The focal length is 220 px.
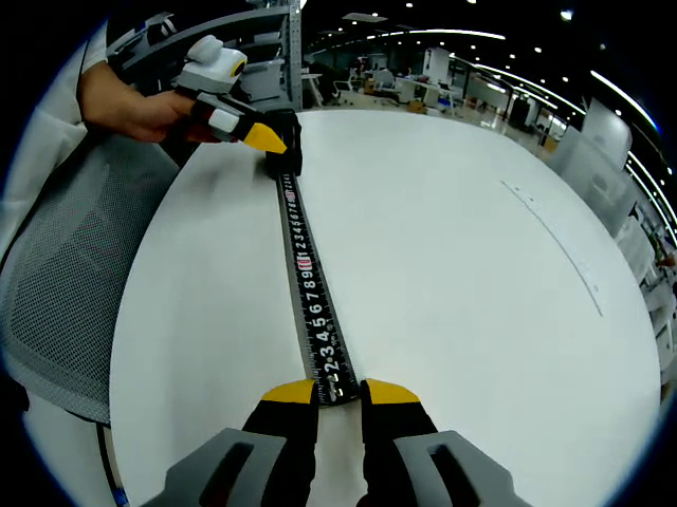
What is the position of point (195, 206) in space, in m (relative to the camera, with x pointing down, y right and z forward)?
(-0.077, -0.184, 0.229)

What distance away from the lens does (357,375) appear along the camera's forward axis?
0.126 m

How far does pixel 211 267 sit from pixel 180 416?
0.125m

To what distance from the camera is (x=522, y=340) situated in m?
0.133

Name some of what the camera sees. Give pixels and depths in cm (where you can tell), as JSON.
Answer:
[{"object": "blade", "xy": [309, 290], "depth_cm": 15.6}, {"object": "white power strip", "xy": [555, 243]}]

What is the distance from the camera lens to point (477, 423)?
0.332ft

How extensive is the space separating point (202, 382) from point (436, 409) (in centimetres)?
15.3

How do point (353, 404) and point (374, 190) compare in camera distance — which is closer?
point (353, 404)

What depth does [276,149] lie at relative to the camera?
23.4 centimetres

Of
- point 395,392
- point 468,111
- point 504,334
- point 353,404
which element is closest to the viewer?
point 395,392

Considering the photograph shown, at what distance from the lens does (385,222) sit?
208 mm

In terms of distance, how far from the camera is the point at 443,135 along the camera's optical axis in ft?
1.456

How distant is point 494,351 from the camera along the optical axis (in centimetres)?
13.0

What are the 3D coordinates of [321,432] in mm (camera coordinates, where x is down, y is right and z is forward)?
(95, -12, 104)

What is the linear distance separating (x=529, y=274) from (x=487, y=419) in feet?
0.499

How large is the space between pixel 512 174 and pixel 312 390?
0.466 m

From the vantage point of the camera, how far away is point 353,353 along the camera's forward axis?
0.134 metres

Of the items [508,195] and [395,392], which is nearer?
[395,392]
